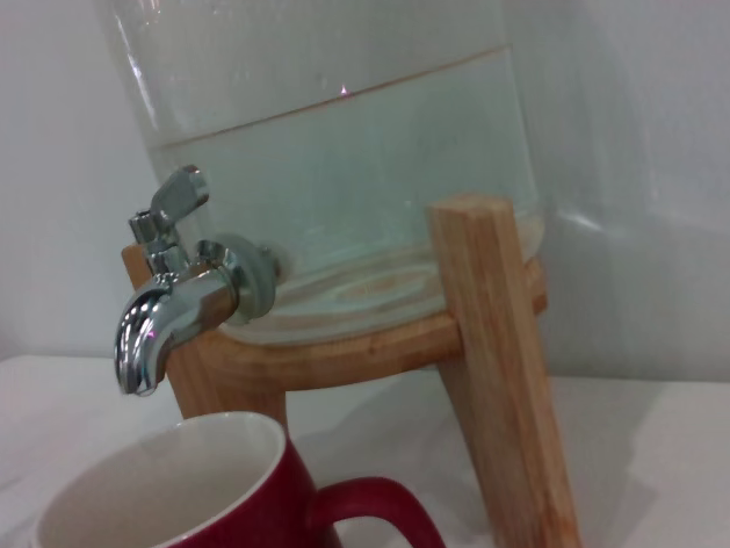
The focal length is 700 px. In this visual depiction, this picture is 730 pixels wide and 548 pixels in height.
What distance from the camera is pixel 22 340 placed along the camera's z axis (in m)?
0.753

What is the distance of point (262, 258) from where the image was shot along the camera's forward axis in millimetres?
248

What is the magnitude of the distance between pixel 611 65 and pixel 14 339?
2.217 feet

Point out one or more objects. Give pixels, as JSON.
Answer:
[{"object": "glass water dispenser", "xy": [340, 136]}]

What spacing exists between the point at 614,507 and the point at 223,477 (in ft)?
0.511

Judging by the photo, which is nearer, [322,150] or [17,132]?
[322,150]

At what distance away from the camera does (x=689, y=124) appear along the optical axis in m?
0.316

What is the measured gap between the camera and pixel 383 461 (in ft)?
1.196

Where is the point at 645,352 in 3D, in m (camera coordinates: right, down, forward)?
(0.148, 0.041, 0.372)

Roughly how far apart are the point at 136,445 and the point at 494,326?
131 millimetres

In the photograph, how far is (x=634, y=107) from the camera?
1.070ft

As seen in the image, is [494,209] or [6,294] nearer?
[494,209]

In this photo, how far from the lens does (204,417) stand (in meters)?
0.253

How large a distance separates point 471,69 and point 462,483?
188 mm

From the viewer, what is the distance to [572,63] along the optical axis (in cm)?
33.3

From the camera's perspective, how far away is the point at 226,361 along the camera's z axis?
26.7cm

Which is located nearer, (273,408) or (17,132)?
(273,408)

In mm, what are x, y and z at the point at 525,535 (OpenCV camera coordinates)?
(56, 92, 247)
